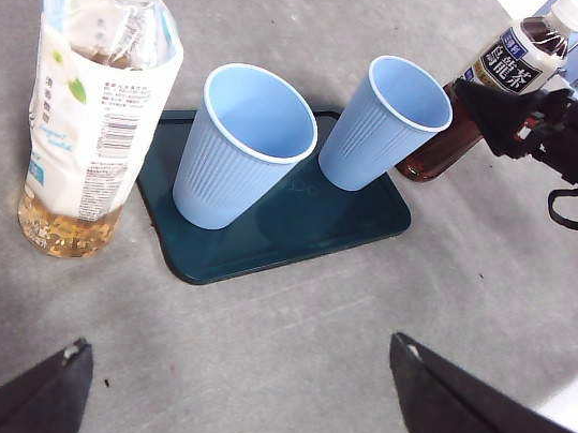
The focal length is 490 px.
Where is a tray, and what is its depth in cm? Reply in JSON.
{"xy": [305, 219], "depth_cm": 43.9}
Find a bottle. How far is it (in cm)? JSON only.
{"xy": [109, 58], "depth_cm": 20.7}
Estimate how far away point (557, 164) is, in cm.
40.4
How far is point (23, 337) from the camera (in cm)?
29.8
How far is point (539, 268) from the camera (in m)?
0.558
